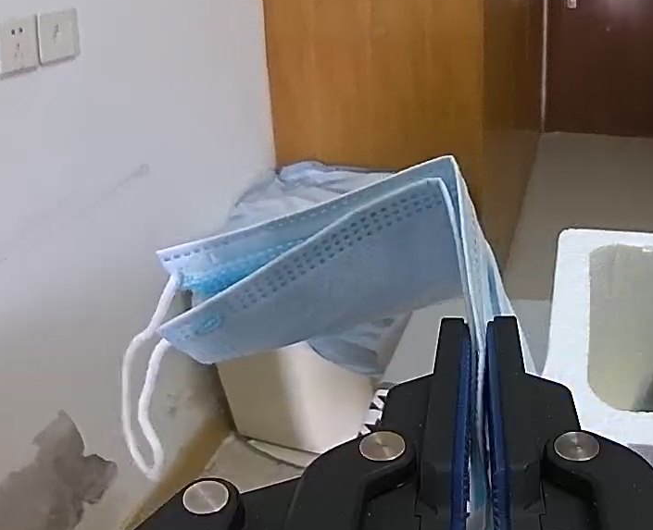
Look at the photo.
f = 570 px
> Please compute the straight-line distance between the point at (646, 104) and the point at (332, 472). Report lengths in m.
3.94 m
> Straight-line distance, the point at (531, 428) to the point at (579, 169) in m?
3.18 m
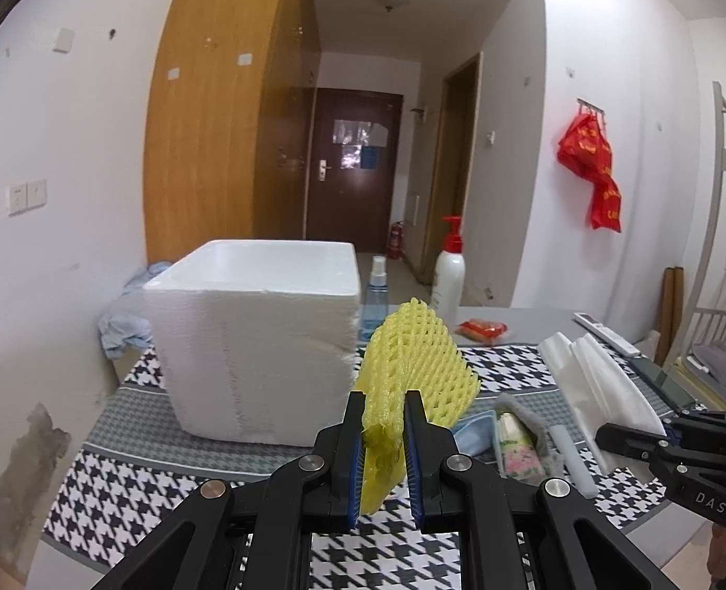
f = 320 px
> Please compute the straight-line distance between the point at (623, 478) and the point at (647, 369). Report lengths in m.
0.32 m
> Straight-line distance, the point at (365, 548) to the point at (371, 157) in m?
3.91 m
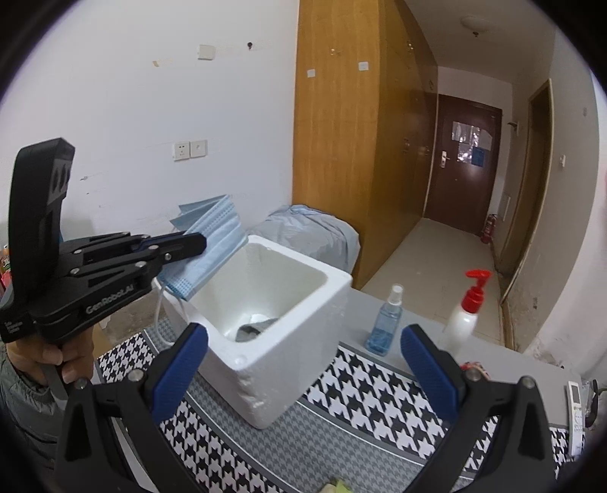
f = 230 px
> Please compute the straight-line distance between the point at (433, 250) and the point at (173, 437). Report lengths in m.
2.74 m
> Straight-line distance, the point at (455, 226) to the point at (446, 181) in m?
0.71 m
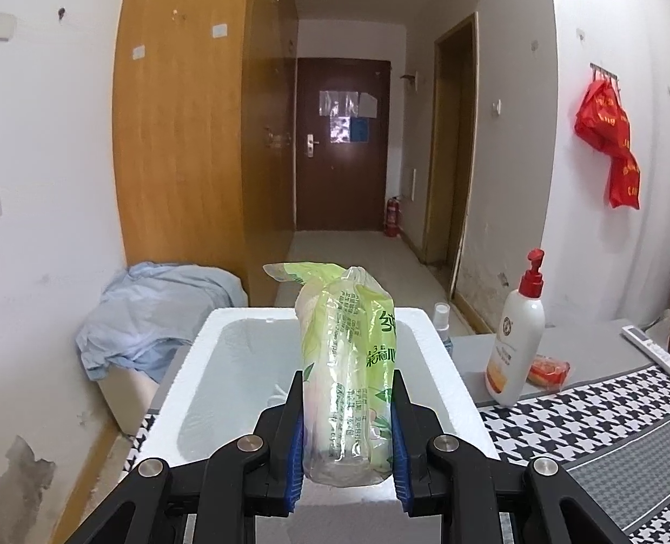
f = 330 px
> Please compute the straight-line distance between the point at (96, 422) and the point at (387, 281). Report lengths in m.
2.17 m
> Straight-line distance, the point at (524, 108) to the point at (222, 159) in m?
1.39 m
